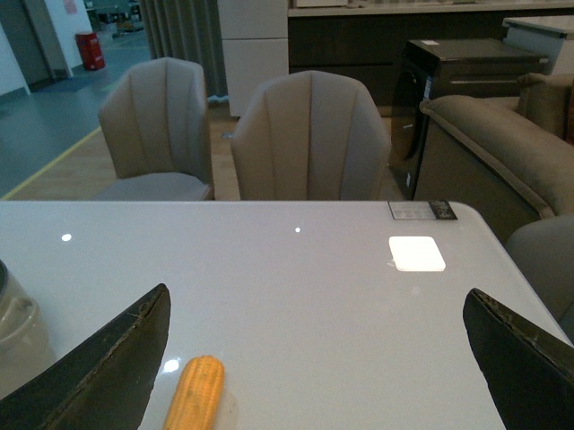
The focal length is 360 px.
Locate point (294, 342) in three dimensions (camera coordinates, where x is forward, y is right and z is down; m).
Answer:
(0.502, 0.010, 0.174)

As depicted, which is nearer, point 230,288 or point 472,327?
point 472,327

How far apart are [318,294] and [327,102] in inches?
24.28

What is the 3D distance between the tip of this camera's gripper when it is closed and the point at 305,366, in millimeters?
405

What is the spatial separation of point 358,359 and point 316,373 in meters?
0.062

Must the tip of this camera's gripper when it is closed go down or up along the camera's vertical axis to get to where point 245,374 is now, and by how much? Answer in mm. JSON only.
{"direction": "down", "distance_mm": 175}

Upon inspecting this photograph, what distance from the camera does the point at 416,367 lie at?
0.467 meters

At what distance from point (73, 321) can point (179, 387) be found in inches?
9.99

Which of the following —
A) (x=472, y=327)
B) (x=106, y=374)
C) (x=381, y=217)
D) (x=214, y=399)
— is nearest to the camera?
(x=106, y=374)

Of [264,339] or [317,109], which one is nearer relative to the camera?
[264,339]

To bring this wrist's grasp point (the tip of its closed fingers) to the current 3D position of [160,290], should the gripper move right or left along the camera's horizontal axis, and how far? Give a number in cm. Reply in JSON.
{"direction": "left", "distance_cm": 4.2}

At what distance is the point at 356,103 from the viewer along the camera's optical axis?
985mm

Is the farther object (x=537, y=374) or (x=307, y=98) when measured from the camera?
(x=307, y=98)

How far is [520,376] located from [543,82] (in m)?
1.677

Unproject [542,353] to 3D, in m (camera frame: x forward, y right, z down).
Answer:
(0.073, 0.053, 0.028)

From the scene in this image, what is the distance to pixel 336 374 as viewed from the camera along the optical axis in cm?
45.8

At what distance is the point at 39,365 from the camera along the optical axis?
417 millimetres

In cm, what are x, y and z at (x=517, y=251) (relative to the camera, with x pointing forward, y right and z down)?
(67.0, 43.4, 6.1)

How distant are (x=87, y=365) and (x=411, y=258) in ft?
2.140

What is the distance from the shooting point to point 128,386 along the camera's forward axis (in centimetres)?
7.8

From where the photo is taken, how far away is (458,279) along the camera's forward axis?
2.014ft

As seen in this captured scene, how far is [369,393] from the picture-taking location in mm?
438

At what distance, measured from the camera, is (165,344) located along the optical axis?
0.097m

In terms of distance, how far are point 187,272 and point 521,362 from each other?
23.82 inches

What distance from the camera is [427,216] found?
77.9cm

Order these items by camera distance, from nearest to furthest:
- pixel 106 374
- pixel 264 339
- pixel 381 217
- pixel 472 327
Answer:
pixel 106 374, pixel 472 327, pixel 264 339, pixel 381 217

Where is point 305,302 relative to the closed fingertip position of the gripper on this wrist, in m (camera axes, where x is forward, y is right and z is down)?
(0.469, 0.021, 0.110)
